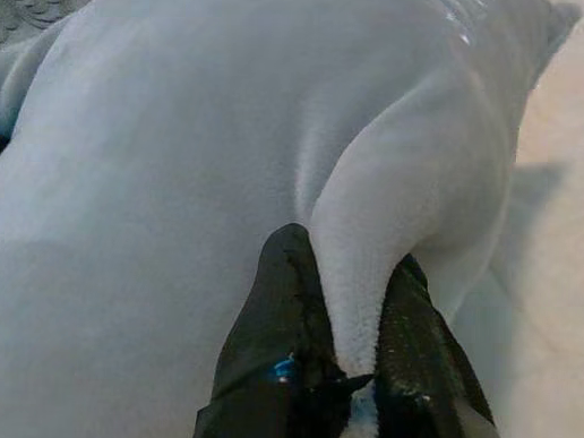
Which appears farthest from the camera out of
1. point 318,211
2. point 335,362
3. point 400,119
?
point 400,119

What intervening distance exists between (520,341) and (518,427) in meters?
0.06

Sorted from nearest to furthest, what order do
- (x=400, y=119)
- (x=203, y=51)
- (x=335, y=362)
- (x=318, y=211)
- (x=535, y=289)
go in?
(x=335, y=362) < (x=318, y=211) < (x=400, y=119) < (x=203, y=51) < (x=535, y=289)

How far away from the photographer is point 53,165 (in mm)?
120

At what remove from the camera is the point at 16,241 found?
10.5cm

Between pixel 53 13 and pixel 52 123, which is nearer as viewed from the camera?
pixel 52 123

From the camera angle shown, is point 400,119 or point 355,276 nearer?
point 355,276

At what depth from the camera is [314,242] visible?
77 millimetres

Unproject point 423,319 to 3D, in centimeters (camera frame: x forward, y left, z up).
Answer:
(6.5, -1.8, -1.4)

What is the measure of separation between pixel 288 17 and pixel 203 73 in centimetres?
3.4

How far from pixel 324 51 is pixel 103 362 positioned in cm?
9.8

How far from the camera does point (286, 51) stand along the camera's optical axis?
13.1 centimetres

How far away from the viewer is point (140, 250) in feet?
0.33

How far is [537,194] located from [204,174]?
1.159 ft

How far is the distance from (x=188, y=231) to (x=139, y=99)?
44 millimetres

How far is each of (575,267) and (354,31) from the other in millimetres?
269

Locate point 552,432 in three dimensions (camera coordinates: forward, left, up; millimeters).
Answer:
(247, -140, -115)

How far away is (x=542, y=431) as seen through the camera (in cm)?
24.9

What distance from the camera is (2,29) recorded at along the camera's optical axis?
1.034 feet

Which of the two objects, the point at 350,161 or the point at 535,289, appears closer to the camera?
the point at 350,161

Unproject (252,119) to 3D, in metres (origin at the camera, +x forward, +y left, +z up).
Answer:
(0.120, 0.010, 0.026)

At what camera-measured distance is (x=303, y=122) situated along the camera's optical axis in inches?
4.65

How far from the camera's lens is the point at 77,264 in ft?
0.33
